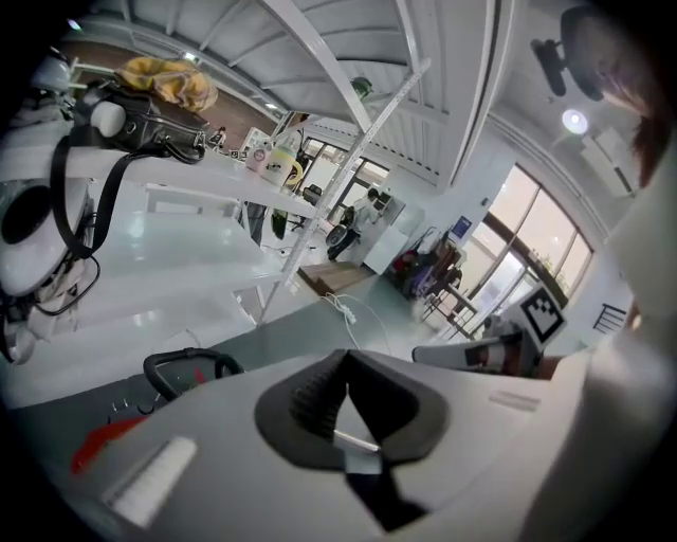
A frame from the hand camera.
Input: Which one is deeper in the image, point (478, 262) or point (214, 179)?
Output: point (478, 262)
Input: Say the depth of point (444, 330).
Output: 9.5 ft
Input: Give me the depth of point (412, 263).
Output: 10.7 ft
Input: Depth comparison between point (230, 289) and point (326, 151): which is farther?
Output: point (326, 151)
